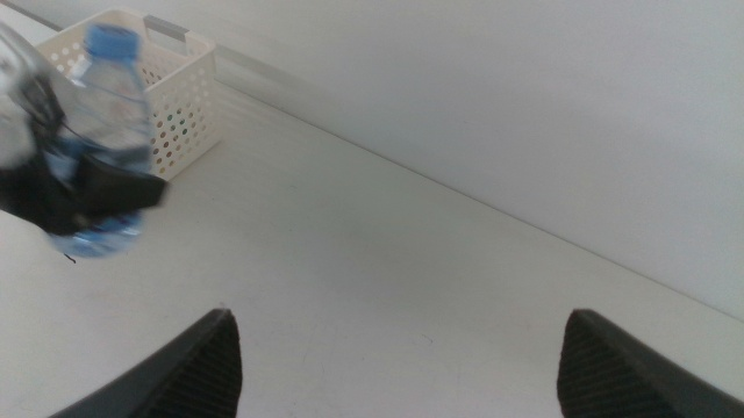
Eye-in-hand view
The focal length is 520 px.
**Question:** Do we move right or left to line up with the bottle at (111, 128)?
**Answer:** left

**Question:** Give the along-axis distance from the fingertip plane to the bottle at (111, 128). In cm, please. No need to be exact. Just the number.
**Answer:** 23

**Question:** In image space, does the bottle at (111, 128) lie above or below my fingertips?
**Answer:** above

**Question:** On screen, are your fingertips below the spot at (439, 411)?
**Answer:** no

